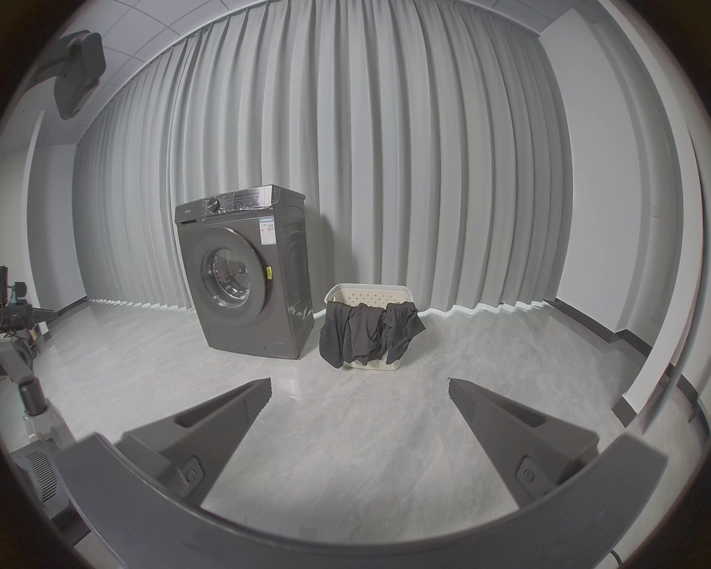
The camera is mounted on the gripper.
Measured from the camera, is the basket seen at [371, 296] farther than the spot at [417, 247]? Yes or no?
no
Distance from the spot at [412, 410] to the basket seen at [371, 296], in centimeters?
Approximately 57.4 cm.
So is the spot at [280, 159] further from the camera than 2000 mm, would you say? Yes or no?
no
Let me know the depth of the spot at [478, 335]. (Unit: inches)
It's about 42.9 in away.
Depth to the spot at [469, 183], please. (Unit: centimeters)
Estimated at 113.9 cm.
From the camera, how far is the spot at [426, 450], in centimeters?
Maybe 49.1 cm.
